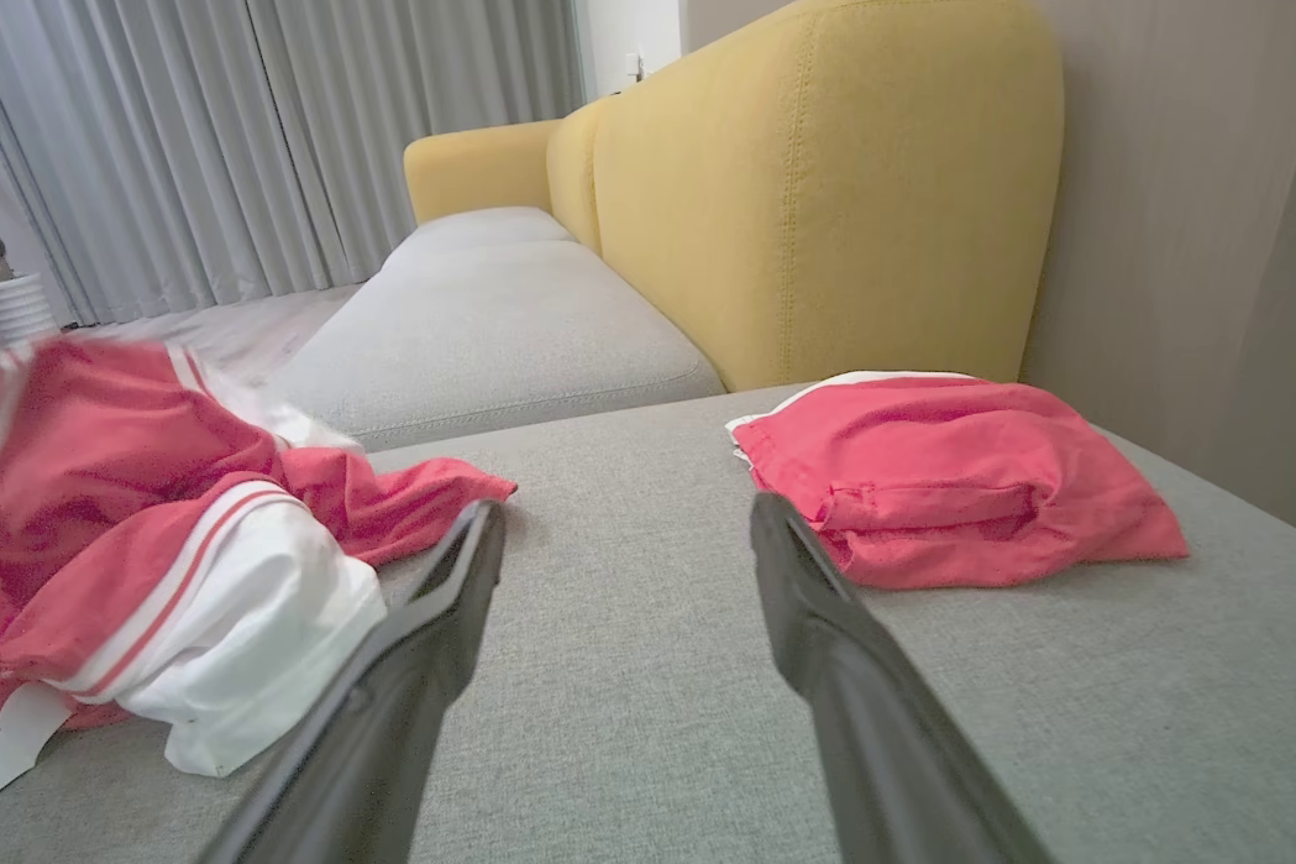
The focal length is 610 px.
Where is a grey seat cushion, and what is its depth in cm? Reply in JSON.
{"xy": [494, 336], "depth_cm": 74.1}
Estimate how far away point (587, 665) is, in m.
0.241
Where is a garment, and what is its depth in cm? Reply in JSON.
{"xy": [180, 522], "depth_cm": 25.0}
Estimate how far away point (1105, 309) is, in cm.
58.5
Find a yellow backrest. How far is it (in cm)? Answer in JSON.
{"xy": [823, 163], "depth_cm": 53.9}
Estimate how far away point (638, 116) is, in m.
1.015
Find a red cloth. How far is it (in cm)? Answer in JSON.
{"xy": [955, 482], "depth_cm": 26.2}
